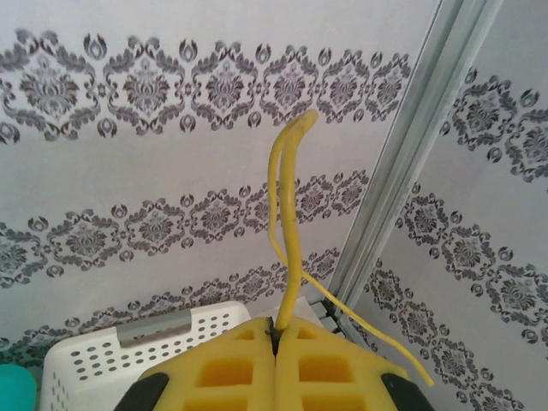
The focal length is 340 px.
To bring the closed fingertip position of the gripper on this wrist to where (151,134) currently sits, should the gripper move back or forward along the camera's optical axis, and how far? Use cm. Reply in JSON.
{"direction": "forward", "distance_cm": 17.1}

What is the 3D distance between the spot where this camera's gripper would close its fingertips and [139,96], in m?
0.21

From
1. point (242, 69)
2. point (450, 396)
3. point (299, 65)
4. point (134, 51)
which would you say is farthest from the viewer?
point (450, 396)

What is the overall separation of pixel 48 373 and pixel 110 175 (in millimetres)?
204

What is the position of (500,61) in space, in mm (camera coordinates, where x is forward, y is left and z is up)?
(301, -205, 134)

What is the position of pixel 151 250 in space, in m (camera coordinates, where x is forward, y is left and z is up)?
(0.336, 0.122, -0.041)

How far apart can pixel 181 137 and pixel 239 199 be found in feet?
0.31

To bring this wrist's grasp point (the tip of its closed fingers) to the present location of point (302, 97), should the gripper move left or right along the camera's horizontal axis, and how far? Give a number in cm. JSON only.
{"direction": "right", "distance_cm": 2.5}

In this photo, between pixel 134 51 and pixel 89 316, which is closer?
pixel 134 51

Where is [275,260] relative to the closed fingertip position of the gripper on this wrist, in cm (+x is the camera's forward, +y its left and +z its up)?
(35.2, -0.1, -3.3)

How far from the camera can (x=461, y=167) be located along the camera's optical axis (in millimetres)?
352

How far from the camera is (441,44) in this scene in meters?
0.33

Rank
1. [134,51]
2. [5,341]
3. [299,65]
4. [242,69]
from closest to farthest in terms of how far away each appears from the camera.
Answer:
[134,51] < [242,69] < [299,65] < [5,341]

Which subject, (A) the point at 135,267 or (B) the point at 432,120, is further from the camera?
(B) the point at 432,120

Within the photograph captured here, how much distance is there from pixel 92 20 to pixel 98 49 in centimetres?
1.6

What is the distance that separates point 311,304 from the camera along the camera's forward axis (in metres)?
0.55

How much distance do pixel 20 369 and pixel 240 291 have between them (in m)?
0.24

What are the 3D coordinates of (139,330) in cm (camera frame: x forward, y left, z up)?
(36.5, 14.6, -13.2)

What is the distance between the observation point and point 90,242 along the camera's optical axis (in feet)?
0.97

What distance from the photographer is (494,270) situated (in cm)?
34.1

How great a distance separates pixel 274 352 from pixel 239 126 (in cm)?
24.8

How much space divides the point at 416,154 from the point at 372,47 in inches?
5.41

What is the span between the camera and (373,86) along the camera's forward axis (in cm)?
33.7

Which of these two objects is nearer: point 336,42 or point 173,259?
point 336,42

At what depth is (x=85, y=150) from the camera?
24.8cm

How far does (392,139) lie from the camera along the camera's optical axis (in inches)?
15.34

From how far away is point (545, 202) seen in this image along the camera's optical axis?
0.957 feet
